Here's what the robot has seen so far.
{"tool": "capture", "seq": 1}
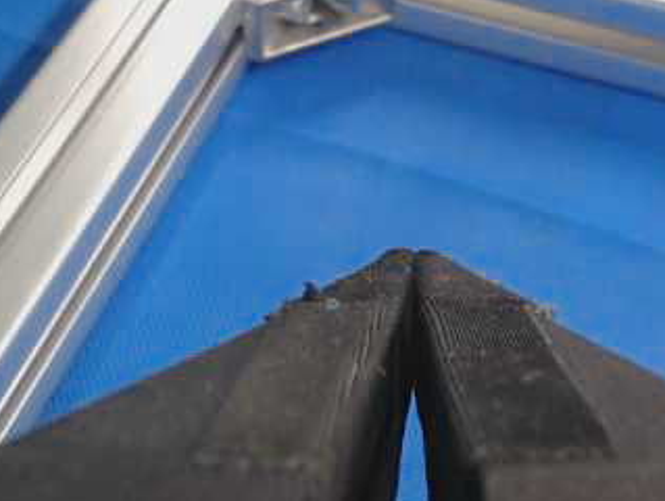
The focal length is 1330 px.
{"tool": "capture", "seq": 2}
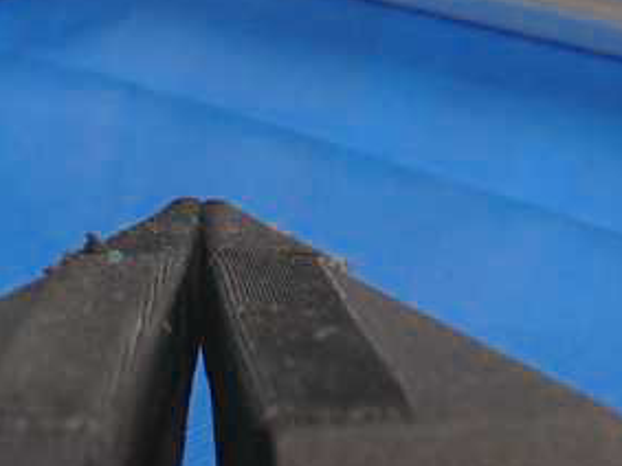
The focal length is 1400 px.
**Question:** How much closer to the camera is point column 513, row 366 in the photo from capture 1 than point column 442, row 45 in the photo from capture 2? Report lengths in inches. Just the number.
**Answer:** 9.0

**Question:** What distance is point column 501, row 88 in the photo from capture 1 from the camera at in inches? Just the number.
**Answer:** 13.0

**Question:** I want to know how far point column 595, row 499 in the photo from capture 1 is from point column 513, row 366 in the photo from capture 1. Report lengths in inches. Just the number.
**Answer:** 1.1

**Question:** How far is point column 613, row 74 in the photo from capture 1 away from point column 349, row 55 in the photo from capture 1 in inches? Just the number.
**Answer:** 2.6

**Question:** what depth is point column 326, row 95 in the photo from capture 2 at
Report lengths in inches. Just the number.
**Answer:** 12.4

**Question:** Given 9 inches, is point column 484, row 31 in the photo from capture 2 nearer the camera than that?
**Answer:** No

